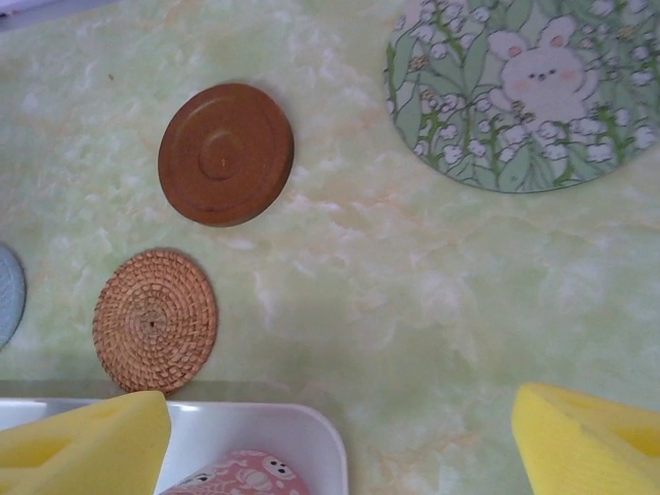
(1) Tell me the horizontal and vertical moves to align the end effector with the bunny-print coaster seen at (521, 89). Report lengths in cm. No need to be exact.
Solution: right: 12 cm, then up: 6 cm
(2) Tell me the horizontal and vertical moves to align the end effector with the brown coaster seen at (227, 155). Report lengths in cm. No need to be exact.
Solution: left: 8 cm, then up: 1 cm
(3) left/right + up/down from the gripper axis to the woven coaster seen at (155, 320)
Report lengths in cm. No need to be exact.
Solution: left: 13 cm, then down: 10 cm
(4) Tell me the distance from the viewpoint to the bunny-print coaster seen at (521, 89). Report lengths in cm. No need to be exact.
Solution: approximately 25 cm
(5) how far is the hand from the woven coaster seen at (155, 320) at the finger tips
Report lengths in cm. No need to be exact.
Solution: approximately 24 cm
